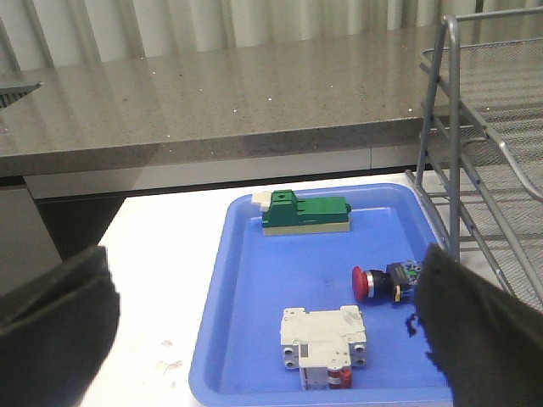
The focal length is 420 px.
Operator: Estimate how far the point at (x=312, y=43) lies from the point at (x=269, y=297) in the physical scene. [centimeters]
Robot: 80.8
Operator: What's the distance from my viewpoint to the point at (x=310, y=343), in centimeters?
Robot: 36.6
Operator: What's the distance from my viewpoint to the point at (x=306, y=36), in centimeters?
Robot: 113.4
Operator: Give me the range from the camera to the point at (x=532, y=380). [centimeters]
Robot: 7.0
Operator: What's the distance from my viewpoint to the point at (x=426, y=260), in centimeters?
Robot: 11.2
